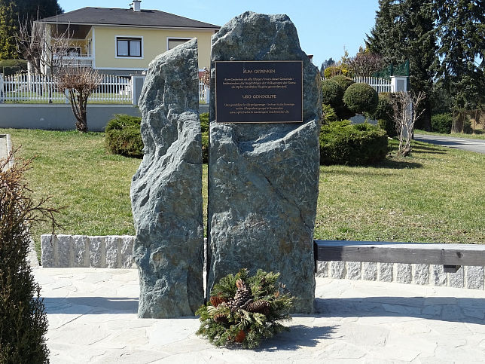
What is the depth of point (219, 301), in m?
4.762
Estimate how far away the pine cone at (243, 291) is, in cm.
467.2
